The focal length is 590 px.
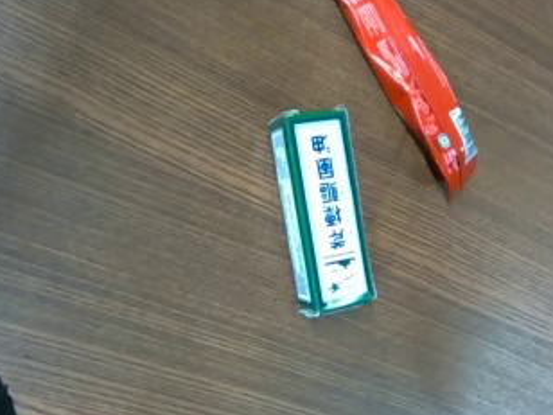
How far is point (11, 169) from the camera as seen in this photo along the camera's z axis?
0.262 metres

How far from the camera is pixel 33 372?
0.263 m

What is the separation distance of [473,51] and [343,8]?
85 mm

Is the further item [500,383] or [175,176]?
[500,383]

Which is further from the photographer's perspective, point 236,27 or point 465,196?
point 465,196

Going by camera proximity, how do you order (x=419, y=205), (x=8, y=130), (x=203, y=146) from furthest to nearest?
(x=419, y=205)
(x=203, y=146)
(x=8, y=130)

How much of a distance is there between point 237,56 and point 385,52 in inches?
3.01

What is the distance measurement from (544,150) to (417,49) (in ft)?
0.359

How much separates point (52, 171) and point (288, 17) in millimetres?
138

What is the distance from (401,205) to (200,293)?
0.382ft

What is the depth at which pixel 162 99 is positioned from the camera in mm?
280

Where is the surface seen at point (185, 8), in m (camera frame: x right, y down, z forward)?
(-0.044, -0.097, 0.284)

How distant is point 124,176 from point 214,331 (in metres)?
0.085

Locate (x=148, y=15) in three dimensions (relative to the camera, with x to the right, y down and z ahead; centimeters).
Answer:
(-6.1, -9.2, 27.9)

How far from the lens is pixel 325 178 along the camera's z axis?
272 mm

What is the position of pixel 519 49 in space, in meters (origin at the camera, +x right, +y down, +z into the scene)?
(0.146, -0.095, 0.339)

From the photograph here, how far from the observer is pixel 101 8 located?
273 mm

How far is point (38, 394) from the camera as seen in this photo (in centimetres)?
26.3

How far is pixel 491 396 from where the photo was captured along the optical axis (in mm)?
327

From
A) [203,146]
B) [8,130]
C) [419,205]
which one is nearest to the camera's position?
[8,130]

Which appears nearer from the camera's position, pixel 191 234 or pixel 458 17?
pixel 191 234

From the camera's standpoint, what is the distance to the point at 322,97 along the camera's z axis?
0.994ft

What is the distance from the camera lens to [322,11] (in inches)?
11.99
